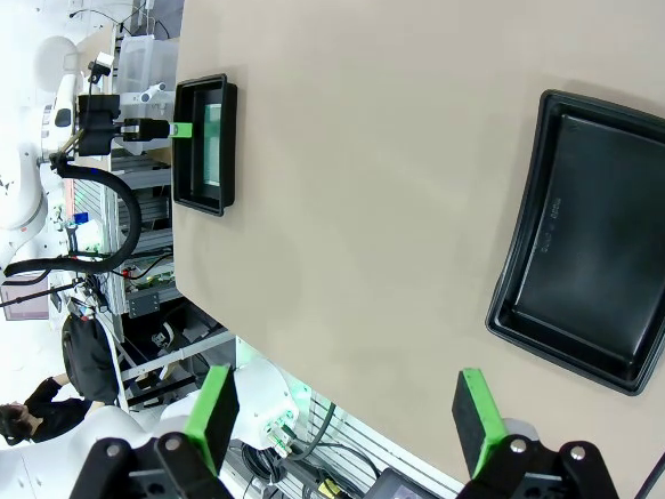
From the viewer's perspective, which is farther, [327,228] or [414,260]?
[327,228]

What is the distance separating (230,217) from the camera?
570 mm

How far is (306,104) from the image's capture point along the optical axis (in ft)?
1.422

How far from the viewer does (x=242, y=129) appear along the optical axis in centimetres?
51.8

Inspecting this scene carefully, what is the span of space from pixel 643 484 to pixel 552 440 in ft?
0.349

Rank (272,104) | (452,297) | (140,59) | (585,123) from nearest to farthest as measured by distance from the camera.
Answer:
(585,123)
(452,297)
(272,104)
(140,59)

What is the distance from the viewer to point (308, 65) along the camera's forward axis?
1.379ft

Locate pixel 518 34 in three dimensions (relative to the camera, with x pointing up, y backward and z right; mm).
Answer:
(171, -269, 146)

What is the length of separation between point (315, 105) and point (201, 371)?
2.612 meters

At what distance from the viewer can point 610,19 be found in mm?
215

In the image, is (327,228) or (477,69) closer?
(477,69)

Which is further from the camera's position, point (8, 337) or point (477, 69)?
point (8, 337)

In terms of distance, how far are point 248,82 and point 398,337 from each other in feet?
1.197

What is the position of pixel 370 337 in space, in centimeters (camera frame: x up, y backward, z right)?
(-9.5, -43.4, 4.1)

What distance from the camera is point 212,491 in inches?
2.91

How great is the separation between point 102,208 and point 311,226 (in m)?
1.361

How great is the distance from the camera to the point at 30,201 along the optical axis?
1.499 feet

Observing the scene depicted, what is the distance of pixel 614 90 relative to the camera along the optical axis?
230 millimetres

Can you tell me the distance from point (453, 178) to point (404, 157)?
5.3 cm

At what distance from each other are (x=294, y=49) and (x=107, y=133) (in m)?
0.286

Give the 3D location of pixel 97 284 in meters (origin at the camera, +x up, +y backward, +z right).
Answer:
(-0.153, -1.637, -1.068)

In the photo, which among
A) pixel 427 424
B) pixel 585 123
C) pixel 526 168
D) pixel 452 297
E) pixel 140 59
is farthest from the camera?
pixel 140 59

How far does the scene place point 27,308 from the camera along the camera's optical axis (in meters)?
2.228
